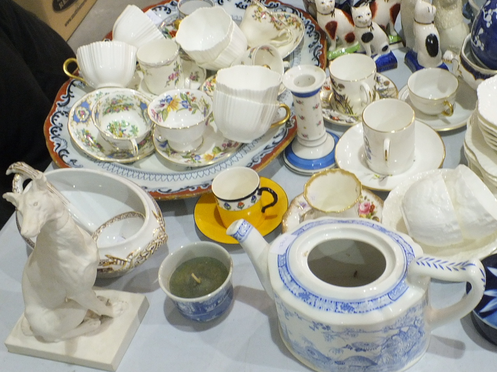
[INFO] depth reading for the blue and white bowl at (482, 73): 0.93 m
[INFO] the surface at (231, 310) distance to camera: 0.83 m
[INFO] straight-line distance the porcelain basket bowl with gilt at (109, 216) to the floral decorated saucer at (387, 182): 0.33 m
